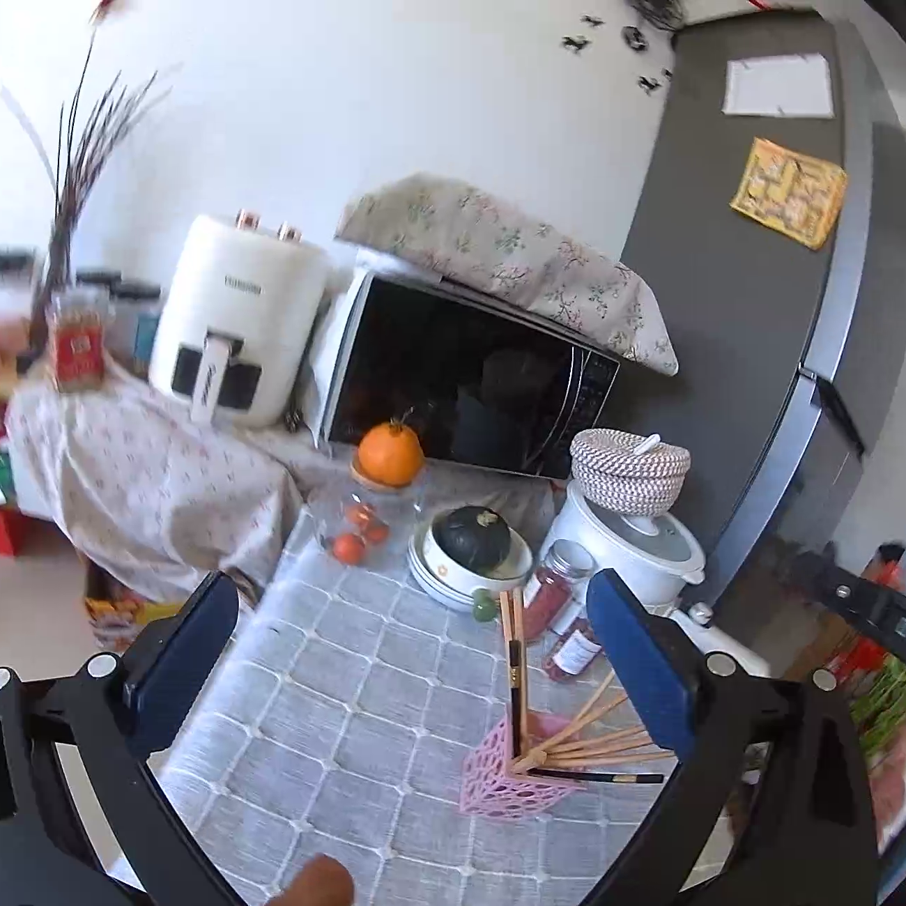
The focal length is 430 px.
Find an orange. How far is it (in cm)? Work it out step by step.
Location: (391, 454)
Endpoints: (359, 444), (423, 465)
Apparent span = √((423 - 359)² + (465 - 444)²) = 67 px
True span ≈ 8.4 cm
Depth = focal length × true span / apparent span = 430 × 8.4 / 67 = 53.9 cm
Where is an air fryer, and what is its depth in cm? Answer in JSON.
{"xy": [237, 328], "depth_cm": 53.7}
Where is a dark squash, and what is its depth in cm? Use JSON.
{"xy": [474, 537], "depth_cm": 55.4}
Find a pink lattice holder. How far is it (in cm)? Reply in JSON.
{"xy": [502, 774], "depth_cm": 26.0}
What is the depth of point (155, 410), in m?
0.544
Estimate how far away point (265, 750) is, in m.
0.298
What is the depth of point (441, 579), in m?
0.537
